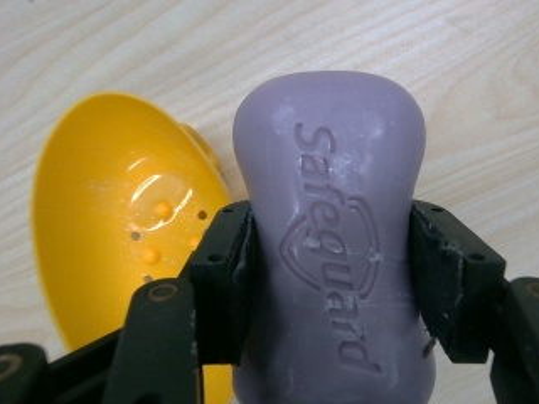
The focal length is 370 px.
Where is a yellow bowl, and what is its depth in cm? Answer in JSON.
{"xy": [130, 194], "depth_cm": 16.0}
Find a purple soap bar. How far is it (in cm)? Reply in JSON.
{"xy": [341, 199], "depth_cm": 8.2}
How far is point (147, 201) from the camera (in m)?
0.161
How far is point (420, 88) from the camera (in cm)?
18.5
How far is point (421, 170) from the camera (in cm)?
18.7
